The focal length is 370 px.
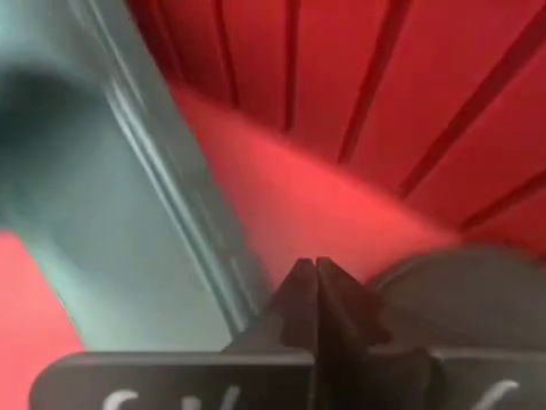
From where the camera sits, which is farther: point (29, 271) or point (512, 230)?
point (29, 271)

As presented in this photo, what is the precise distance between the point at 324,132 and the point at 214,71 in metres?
0.062

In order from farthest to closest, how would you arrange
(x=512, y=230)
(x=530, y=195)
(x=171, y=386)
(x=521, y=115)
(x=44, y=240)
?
(x=44, y=240) → (x=512, y=230) → (x=530, y=195) → (x=521, y=115) → (x=171, y=386)

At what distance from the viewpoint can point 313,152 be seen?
194mm

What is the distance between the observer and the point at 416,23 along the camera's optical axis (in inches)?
3.84

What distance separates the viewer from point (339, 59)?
126 millimetres

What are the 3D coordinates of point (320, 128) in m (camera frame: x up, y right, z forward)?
(0.035, 0.022, 0.171)

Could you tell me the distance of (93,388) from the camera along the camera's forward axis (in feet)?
0.117

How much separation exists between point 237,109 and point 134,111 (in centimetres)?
8.7

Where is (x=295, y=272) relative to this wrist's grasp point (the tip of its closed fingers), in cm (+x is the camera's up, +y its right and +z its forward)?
(0.2, -0.8, -1.5)

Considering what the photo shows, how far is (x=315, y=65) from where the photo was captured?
135 mm

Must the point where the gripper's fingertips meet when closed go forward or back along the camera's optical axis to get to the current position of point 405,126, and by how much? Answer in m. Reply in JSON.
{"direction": "forward", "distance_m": 0.026}

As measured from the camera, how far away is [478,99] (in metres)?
0.106

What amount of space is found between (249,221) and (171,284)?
0.051 meters

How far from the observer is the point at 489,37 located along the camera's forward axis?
9.0 cm

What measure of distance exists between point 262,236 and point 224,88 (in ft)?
0.256

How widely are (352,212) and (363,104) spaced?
0.071 meters

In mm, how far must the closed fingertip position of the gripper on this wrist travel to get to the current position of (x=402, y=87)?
66

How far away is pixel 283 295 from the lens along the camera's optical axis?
80 mm

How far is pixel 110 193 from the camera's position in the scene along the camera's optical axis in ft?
0.545

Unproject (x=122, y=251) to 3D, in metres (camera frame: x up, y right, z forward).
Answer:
(-0.021, -0.068, 0.169)

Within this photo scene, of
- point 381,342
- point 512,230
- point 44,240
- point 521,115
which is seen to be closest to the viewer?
point 381,342

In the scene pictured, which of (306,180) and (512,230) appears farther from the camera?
(306,180)

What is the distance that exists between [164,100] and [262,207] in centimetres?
8.3

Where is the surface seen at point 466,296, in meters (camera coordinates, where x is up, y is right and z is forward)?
(-0.040, 0.084, 0.157)

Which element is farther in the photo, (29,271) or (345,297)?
(29,271)

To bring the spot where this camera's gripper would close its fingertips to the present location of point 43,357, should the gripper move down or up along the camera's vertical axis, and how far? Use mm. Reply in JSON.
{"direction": "down", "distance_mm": 51}
